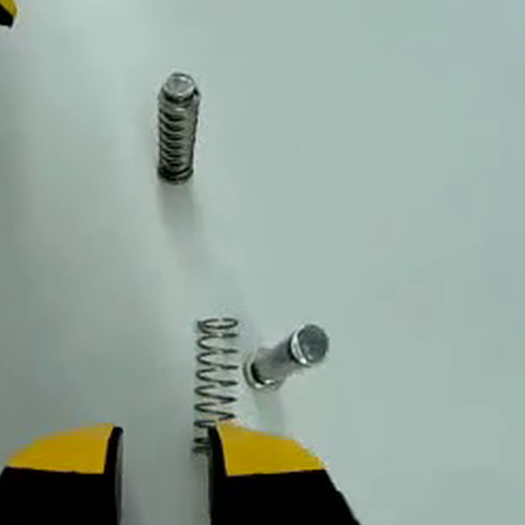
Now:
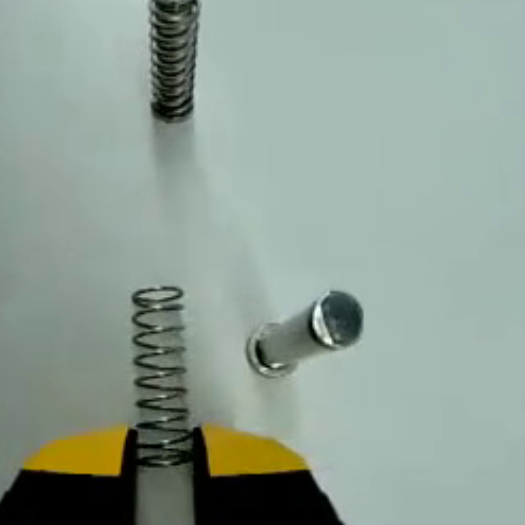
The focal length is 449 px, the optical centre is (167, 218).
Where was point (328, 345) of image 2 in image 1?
[304, 364]
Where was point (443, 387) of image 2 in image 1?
[412, 396]
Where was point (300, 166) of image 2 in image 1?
[286, 213]
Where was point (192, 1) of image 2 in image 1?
[194, 93]
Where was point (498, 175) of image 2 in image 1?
[464, 208]
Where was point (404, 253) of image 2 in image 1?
[376, 284]
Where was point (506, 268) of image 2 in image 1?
[470, 292]
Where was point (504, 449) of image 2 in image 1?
[472, 448]
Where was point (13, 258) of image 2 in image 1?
[46, 299]
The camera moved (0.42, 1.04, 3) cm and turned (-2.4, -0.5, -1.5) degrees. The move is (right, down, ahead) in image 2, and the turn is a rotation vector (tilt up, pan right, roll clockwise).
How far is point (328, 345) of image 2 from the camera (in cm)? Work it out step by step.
Same point in image 1: (304, 364)
Lens distortion: too large to triangulate
Estimated depth ~ 8.1 cm
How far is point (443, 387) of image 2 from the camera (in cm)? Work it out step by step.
Same point in image 1: (412, 396)
Lens distortion: too large to triangulate
Estimated depth ~ 12.9 cm
